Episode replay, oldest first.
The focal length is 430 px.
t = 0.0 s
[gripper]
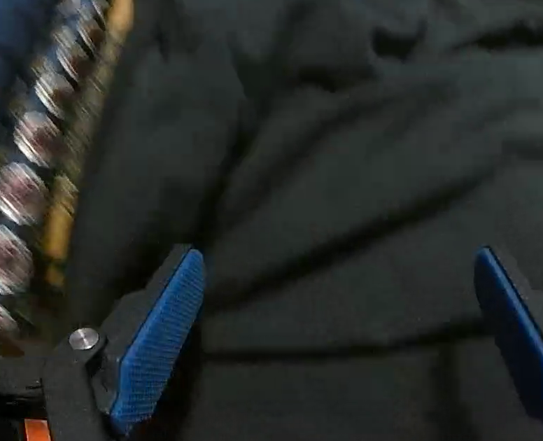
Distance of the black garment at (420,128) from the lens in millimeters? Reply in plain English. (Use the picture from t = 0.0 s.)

It's about 183 millimeters away.

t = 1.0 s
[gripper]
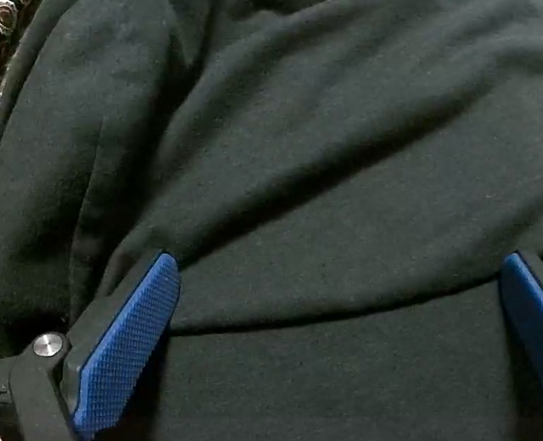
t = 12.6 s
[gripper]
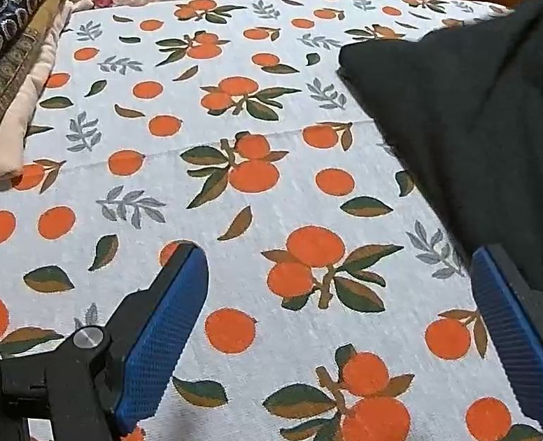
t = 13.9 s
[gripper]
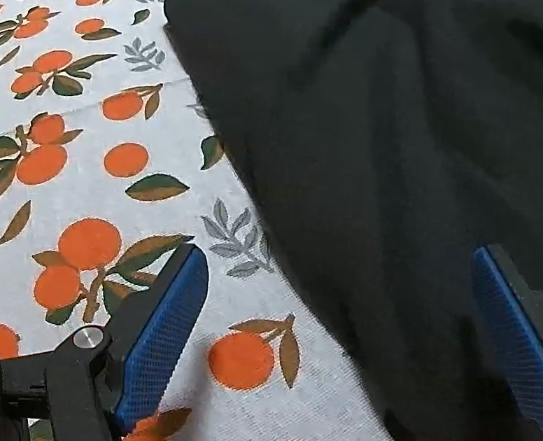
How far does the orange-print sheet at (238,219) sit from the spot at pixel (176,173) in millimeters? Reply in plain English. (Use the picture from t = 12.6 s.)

44 millimeters

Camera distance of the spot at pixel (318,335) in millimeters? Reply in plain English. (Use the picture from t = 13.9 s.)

The spot at pixel (318,335) sits about 144 millimeters away.

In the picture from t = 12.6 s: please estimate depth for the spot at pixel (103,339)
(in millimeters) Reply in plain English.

Approximately 81 millimeters.

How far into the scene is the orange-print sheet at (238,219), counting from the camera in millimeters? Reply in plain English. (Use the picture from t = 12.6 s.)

Somewhere near 205 millimeters.

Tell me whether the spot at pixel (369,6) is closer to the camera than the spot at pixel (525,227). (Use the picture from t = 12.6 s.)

no

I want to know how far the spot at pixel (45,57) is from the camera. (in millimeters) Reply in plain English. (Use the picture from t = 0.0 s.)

Around 132 millimeters.

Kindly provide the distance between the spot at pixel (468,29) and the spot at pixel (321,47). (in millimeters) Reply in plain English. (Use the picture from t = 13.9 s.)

About 81 millimeters.

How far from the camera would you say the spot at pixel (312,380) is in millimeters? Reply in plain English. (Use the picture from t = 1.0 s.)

Estimated at 102 millimeters.

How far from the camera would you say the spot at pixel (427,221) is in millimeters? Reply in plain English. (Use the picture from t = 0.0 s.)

160 millimeters or so.

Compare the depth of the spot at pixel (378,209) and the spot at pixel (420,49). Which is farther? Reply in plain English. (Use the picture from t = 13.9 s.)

The farther one is the spot at pixel (420,49).

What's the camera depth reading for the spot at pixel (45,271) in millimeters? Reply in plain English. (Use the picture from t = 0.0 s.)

Maybe 113 millimeters.

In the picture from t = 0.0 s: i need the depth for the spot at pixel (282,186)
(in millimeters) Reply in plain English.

Depth: 161 millimeters.

